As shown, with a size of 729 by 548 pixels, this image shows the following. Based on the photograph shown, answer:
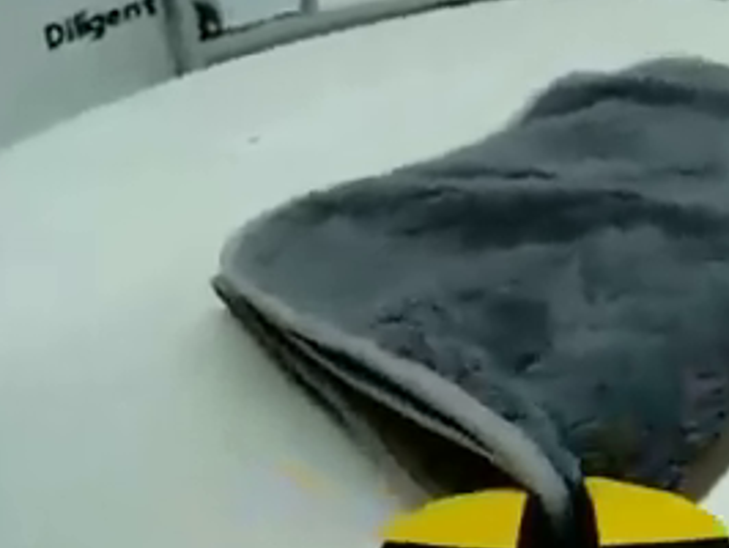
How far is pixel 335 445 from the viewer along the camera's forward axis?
169mm

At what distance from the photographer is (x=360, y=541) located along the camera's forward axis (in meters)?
0.138

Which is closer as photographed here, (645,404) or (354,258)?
(645,404)

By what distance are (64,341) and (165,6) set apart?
8.829 feet

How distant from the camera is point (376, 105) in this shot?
498 mm

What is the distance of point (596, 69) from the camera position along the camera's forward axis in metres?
0.486

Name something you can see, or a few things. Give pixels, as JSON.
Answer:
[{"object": "white table", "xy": [17, 450]}, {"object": "grey folded towel", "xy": [582, 242]}]

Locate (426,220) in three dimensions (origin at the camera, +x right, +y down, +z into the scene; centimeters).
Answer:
(2.4, -2.0, 22.2)

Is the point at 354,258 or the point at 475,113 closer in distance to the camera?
the point at 354,258

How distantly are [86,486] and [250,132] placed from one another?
1.258ft

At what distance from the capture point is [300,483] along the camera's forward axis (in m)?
0.159

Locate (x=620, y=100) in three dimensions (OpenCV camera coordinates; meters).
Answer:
(0.136, -0.095, 0.283)

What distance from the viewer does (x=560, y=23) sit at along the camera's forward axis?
29.75 inches

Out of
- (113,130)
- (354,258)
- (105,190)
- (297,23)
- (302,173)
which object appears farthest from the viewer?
(297,23)

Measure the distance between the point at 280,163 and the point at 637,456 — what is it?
33.3 cm

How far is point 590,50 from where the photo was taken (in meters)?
0.563

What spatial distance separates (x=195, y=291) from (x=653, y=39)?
1.949 feet

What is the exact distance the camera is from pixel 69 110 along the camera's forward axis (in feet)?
8.049
